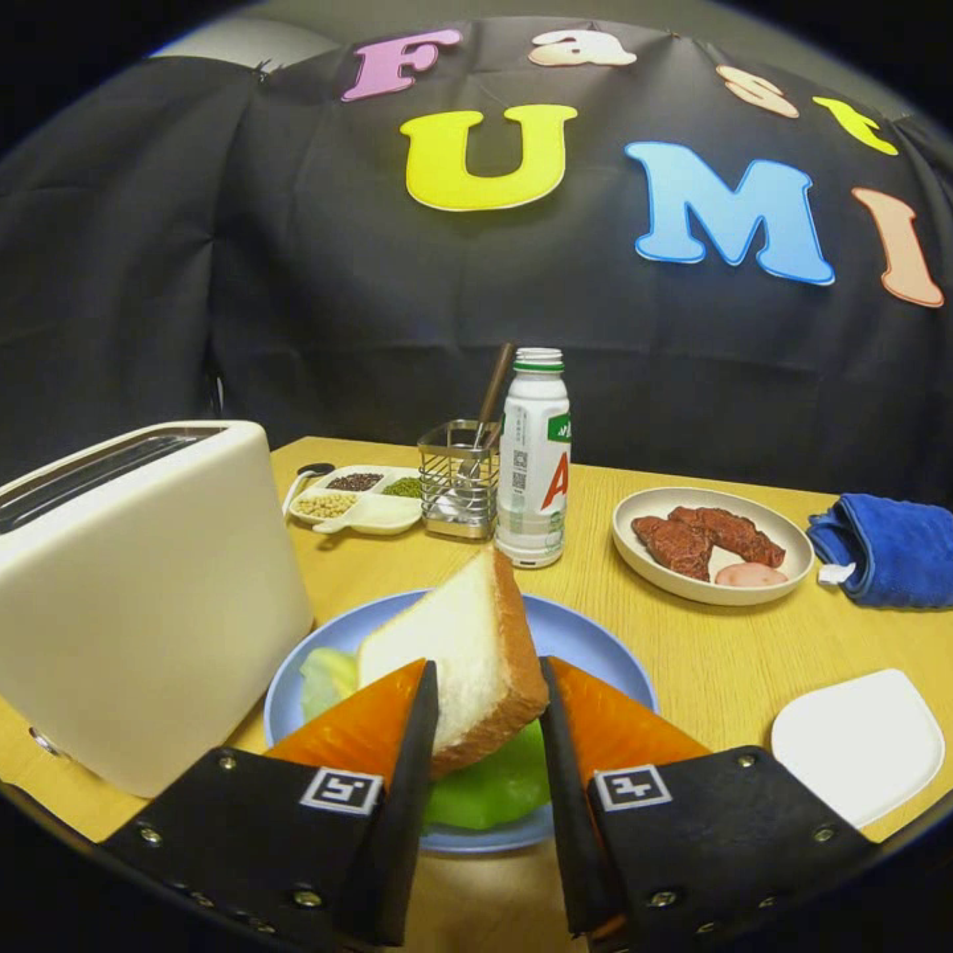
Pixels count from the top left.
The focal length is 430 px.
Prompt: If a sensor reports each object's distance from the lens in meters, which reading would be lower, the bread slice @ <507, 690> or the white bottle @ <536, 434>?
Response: the bread slice

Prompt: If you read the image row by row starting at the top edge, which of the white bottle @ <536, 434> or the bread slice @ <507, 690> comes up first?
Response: the white bottle

